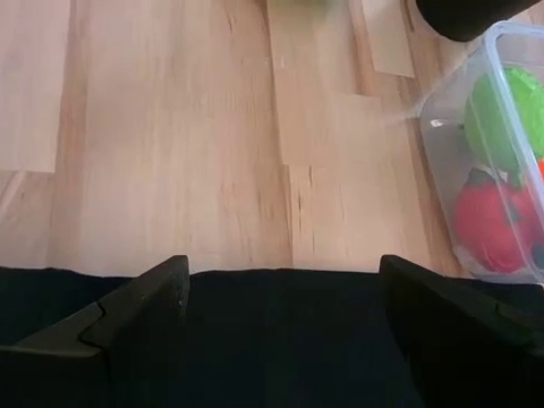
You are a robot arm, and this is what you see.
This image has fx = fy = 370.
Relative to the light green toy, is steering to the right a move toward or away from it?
toward
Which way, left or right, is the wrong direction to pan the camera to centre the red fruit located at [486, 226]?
left
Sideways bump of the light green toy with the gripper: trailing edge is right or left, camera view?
left
